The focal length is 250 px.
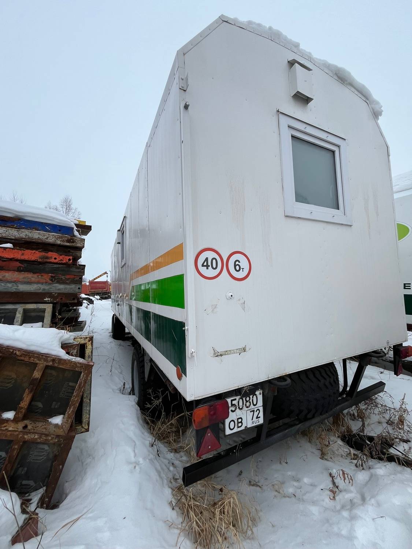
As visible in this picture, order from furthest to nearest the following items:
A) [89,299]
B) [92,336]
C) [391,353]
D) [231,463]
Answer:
[89,299]
[391,353]
[92,336]
[231,463]

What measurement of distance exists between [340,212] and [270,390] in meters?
1.70

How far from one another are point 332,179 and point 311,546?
2799 mm

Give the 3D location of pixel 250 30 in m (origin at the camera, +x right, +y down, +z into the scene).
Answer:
(0.35, -1.92, 2.00)

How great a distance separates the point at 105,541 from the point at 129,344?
5.48 metres

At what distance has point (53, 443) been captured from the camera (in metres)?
1.72

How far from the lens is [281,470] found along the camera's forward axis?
2.31 meters

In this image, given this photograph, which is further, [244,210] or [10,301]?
[10,301]

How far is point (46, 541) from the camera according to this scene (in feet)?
4.63

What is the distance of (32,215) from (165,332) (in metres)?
1.86

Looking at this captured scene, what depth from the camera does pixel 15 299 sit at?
98.7 inches

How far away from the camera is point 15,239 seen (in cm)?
250

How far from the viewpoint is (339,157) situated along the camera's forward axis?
2.40 m

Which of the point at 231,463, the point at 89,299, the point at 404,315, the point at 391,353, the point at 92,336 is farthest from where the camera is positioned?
the point at 89,299

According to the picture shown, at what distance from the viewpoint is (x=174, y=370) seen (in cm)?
181

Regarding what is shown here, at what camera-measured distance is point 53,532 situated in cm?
147

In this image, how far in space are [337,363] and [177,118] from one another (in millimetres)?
5250

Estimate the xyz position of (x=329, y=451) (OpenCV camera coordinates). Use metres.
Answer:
(1.20, 1.72, 2.46)

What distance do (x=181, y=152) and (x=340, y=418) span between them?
3.15 m

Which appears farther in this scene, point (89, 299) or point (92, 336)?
point (89, 299)

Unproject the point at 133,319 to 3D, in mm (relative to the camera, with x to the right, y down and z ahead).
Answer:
(-1116, 690, 3914)

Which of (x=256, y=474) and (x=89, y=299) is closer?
(x=256, y=474)

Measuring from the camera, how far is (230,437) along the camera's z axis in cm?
272
